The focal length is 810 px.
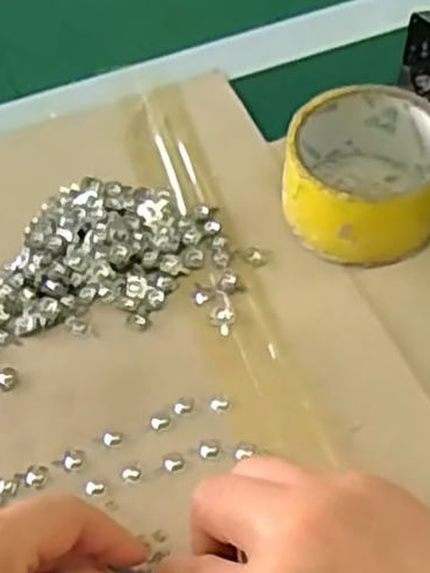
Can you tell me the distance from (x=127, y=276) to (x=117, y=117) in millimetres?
130

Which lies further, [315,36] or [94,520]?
[315,36]

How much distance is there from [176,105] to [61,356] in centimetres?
19.7

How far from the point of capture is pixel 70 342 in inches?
16.64

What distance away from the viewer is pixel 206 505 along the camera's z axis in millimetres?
296

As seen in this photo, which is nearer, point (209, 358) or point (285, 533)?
point (285, 533)

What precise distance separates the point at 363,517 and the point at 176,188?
265 millimetres

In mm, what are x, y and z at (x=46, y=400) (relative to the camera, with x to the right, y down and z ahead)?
(-85, 57, 401)

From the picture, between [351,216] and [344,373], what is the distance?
80 mm

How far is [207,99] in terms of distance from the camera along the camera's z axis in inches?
21.02

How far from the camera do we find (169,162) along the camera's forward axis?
0.50m

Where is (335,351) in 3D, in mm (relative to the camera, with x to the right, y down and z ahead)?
(60, 34, 412)

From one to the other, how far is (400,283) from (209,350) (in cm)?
10.9

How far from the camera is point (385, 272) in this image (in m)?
0.44

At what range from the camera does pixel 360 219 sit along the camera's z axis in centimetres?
42.3

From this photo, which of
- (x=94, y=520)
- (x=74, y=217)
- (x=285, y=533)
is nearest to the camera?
(x=285, y=533)

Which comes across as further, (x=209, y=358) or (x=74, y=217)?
(x=74, y=217)

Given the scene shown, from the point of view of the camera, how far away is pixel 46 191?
486 millimetres

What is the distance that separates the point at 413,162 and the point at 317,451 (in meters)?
0.19

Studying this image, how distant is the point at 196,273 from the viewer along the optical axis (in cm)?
44.5

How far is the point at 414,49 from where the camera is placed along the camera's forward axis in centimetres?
51.7

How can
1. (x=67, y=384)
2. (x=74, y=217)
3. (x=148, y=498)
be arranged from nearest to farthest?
1. (x=148, y=498)
2. (x=67, y=384)
3. (x=74, y=217)

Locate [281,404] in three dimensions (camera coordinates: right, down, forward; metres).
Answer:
(0.032, 0.058, 0.393)
